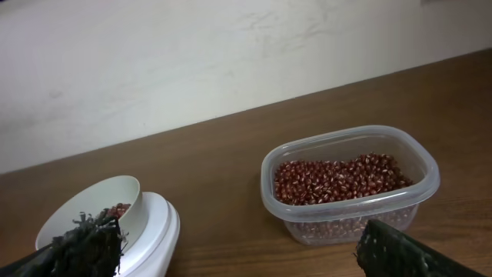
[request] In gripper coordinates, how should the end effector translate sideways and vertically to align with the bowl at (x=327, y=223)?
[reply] right 78 mm, down 100 mm
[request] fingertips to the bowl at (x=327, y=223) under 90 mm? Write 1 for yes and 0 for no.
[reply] 0
